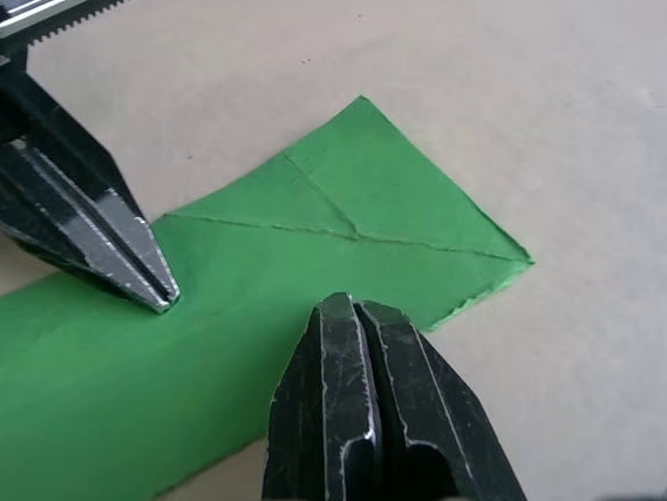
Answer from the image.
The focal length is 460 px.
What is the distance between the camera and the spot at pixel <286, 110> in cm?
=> approximately 15.8 cm
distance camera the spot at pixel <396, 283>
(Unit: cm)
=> approximately 11.2 cm
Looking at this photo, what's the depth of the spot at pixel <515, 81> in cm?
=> approximately 15.1 cm
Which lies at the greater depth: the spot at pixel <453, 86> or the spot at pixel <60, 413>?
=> the spot at pixel <453, 86>
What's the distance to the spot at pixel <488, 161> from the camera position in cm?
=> approximately 13.2 cm
